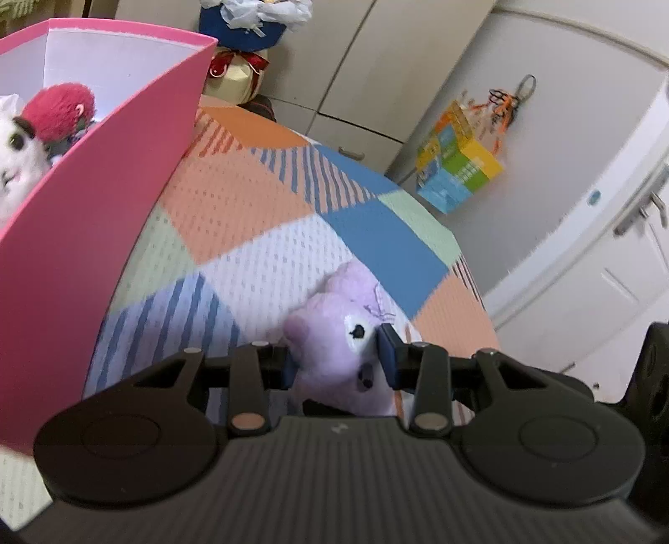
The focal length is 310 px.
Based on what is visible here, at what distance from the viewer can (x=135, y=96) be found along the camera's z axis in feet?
0.334

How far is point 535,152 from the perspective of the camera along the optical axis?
0.575 meters

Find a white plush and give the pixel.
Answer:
(17, 163)

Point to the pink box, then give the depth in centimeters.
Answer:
(105, 201), 11.0 centimeters

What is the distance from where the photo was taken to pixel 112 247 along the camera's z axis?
0.446 feet

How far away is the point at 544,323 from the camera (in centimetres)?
75.7

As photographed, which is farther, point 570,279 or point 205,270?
point 570,279

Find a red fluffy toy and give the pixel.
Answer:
[59,111]

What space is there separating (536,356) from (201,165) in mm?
1172

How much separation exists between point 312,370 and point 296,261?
0.374 feet

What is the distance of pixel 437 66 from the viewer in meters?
0.851

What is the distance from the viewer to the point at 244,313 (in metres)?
0.192

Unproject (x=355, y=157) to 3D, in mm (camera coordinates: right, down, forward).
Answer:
(64, -362, 1087)

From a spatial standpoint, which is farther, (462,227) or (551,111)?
(462,227)

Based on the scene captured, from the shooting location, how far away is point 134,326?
0.150 m

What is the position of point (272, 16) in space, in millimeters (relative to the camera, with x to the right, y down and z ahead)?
(-129, -474, 471)

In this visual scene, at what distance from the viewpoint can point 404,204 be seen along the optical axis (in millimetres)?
421

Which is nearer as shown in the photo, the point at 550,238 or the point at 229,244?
the point at 229,244

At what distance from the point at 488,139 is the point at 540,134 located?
13.3cm

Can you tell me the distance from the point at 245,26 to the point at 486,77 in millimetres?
701
